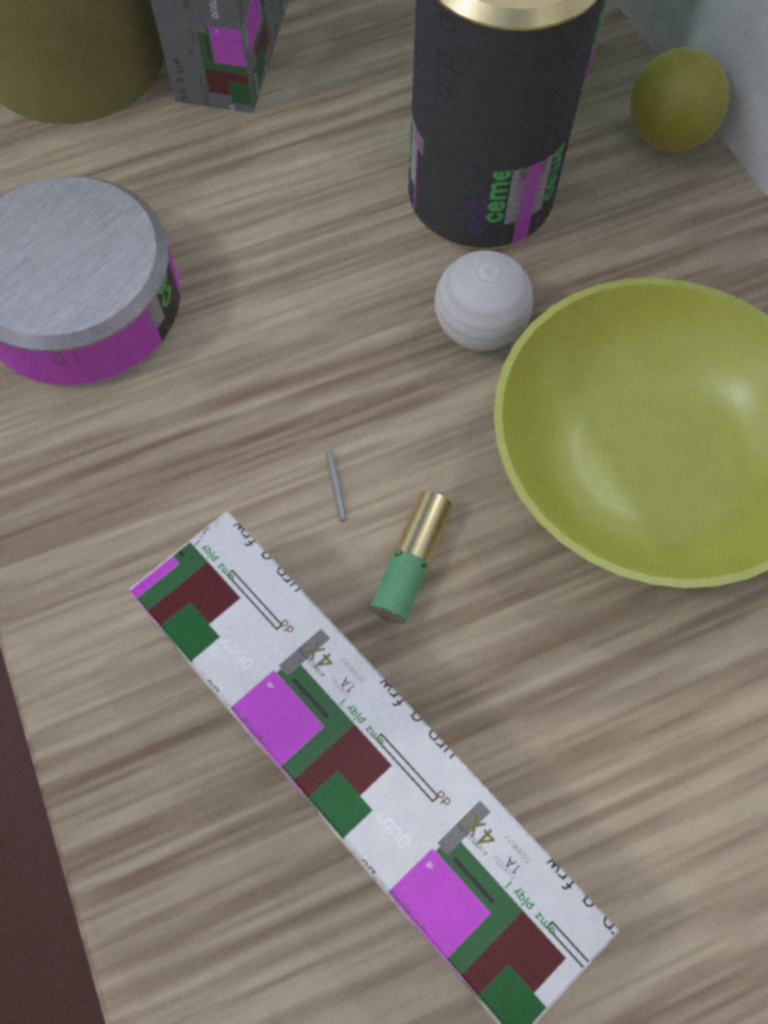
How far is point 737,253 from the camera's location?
0.428 meters

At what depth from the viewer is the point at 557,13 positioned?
1.043 feet

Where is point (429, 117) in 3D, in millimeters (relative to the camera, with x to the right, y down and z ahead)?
(17, -152, 371)

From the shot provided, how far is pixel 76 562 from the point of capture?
369mm

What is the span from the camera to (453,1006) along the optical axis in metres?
0.311

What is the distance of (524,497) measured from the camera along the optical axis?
1.135 feet

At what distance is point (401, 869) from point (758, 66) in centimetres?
35.7

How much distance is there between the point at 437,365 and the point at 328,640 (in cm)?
14.1

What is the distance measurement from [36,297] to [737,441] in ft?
0.923

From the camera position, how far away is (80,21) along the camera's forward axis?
0.409 m

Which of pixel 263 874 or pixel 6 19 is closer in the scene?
pixel 263 874

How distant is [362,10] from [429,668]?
0.336 m

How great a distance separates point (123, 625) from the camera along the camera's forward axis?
360 millimetres

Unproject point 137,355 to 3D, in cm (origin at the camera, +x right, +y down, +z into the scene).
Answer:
(-10.0, -6.4, 39.4)

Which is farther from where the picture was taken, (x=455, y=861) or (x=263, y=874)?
(x=263, y=874)

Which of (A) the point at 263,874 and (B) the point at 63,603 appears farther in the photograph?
(B) the point at 63,603

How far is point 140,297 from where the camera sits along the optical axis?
0.376 m
